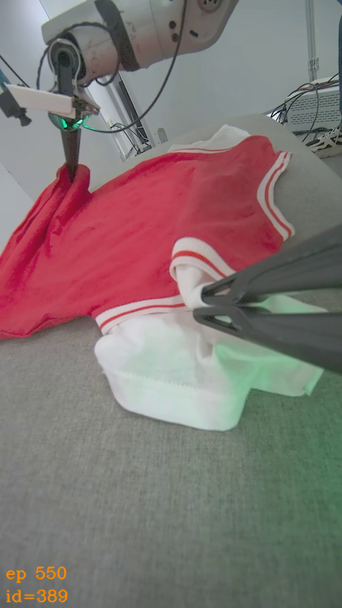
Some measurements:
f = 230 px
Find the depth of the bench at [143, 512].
approximately 10.1 cm
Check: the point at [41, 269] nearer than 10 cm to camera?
no
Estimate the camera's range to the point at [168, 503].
approximately 10.0 cm
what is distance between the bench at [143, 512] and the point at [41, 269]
approximately 24.1 cm
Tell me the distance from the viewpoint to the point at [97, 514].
approximately 10.7 cm
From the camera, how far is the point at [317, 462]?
approximately 9.5 cm
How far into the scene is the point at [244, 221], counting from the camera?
approximately 17.9 cm
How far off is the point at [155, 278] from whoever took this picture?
approximately 17.1 cm
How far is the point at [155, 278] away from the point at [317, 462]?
approximately 13.4 cm
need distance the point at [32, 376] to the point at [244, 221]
approximately 19.9 cm
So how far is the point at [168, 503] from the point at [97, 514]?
approximately 3.6 cm
